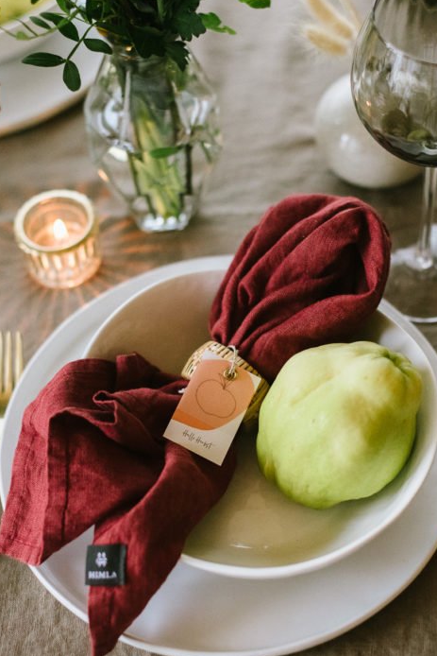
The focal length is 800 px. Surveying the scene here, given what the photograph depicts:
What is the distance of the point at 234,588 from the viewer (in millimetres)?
524

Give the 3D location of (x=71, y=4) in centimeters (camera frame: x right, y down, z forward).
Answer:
(-10, -21, 52)

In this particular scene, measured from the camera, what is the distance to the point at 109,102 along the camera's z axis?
66 cm

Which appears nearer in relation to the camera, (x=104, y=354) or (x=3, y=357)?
(x=104, y=354)

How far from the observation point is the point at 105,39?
613 mm

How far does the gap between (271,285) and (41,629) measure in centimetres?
28

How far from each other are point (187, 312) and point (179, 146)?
15cm

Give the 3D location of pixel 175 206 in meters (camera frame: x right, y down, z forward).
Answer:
(-0.04, -0.11, 0.73)

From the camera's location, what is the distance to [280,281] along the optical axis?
0.57 meters

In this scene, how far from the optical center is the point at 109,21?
0.54 m

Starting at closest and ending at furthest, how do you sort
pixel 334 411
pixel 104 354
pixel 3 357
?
pixel 334 411 → pixel 104 354 → pixel 3 357

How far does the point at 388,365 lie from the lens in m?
0.48

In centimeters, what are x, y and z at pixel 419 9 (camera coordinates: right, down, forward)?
(16, -26, 64)

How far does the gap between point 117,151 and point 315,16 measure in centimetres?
22

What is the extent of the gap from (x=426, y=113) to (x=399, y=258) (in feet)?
0.58

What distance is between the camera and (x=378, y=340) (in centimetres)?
56

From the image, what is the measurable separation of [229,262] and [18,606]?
298 mm

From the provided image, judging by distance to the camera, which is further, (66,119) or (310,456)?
(66,119)

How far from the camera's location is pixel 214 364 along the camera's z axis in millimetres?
553

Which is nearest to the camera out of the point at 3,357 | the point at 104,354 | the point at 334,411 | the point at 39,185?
the point at 334,411

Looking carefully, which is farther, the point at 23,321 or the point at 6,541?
the point at 23,321

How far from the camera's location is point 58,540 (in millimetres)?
482

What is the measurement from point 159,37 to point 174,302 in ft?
0.62
